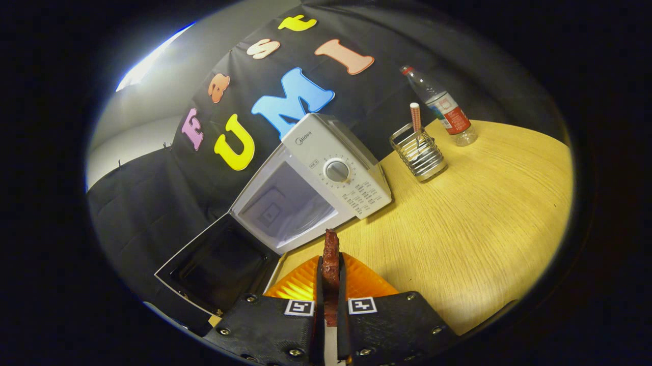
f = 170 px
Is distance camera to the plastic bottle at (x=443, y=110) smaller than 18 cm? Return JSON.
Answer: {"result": false}
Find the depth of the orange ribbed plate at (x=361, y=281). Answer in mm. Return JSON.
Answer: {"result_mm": 93}
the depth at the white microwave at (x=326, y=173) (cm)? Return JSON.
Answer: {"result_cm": 28.4}
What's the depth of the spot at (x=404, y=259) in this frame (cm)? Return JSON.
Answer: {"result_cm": 18.8}
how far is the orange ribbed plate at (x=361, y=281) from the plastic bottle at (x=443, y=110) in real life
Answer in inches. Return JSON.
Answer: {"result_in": 13.2}
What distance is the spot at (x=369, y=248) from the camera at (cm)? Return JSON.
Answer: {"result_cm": 26.0}
